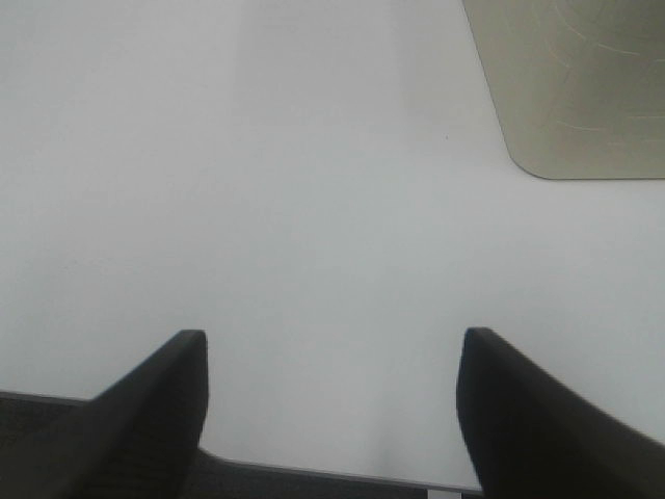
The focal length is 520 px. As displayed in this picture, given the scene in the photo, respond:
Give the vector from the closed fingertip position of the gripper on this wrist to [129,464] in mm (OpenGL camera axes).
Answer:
(-30, -3, 44)

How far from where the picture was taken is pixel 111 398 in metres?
0.086

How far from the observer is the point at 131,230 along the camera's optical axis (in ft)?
1.238

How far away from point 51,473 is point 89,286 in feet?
1.036

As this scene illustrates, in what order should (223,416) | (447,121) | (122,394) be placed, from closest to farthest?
(122,394) → (223,416) → (447,121)

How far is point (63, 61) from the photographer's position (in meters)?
0.471

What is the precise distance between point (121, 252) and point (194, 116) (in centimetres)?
13.5

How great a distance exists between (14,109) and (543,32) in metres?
0.415

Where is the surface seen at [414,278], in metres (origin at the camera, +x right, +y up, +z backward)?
(0.057, -0.032, -0.362)

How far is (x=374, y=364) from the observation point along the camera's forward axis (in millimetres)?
329

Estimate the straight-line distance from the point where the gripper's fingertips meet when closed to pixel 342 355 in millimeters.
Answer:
216

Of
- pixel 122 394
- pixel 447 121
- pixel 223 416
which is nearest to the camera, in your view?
pixel 122 394

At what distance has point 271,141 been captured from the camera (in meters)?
0.425

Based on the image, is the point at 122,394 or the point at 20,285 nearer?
the point at 122,394

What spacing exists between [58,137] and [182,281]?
0.572 feet

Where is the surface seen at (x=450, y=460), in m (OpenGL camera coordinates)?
(0.067, -0.131, -0.300)

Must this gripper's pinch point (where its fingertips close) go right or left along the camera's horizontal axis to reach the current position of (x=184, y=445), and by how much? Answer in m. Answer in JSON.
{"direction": "left", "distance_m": 0.029}

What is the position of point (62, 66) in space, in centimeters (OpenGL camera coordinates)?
(-24.0, 14.7, -46.7)

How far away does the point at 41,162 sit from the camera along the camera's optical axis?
40.9 cm

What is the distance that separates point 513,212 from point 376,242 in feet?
0.355

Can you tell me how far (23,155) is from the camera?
1.353ft

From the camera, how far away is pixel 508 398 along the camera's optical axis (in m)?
0.094

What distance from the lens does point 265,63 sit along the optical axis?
0.475 m

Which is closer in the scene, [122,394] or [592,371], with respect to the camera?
[122,394]

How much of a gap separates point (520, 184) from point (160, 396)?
368mm

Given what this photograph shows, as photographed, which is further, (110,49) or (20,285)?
(110,49)

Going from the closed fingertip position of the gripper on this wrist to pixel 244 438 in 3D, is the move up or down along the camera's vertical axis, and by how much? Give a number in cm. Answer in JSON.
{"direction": "down", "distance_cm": 8.9}
